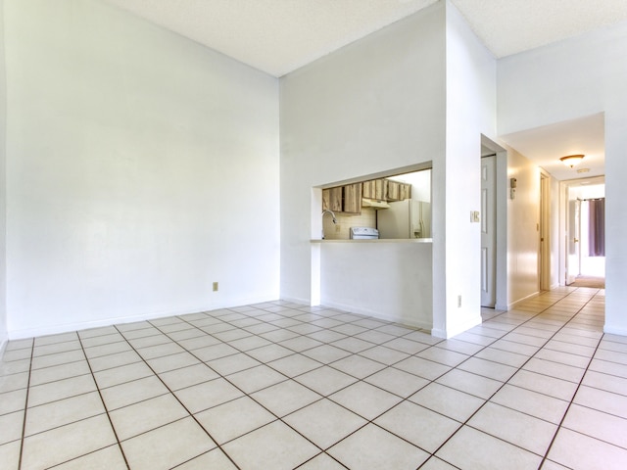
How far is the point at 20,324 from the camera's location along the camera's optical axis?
2717 millimetres

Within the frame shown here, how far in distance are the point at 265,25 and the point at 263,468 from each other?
12.5ft

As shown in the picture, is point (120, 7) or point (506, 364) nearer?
point (506, 364)

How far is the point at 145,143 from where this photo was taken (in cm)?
338

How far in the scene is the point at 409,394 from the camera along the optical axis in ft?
5.87

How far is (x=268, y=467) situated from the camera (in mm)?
1215

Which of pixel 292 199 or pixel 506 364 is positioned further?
pixel 292 199

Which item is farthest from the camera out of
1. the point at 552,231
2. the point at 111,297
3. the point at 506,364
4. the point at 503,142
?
the point at 552,231

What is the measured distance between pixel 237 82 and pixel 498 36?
10.1ft

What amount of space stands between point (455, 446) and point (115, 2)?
450 cm

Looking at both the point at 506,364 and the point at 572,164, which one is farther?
the point at 572,164

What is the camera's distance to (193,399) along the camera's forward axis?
174cm

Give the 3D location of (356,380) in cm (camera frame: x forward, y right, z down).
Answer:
(196, 27, 91)

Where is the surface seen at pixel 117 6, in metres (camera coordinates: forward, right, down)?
(3.18, -1.99, -2.32)

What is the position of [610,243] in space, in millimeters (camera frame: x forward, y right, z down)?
(3008, 2848, 80)

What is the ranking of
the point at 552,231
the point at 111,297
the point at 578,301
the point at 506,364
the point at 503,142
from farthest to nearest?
the point at 552,231, the point at 578,301, the point at 503,142, the point at 111,297, the point at 506,364

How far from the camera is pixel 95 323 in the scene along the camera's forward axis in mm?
3068

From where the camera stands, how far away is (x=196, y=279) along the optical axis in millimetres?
3768

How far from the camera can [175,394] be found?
1.79 meters

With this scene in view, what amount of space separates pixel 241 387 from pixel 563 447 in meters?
1.59

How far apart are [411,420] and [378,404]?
0.19 meters

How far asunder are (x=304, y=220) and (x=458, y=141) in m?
2.08

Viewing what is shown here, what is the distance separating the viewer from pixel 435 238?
9.48 feet
